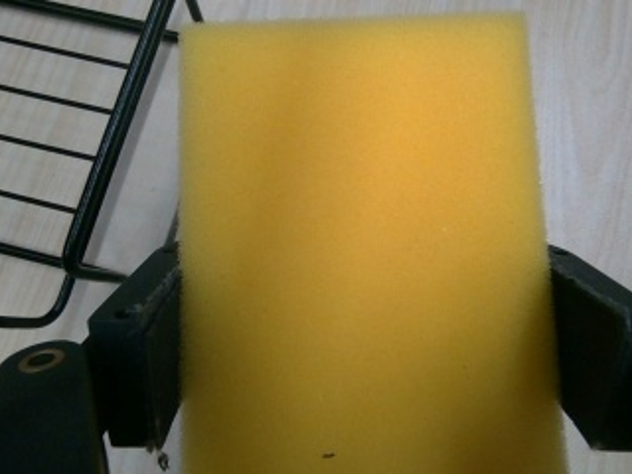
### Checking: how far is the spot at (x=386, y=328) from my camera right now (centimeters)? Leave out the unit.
7.3

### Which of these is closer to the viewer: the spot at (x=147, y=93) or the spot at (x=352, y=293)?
spot at (x=352, y=293)

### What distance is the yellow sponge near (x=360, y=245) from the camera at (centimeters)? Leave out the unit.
7.4

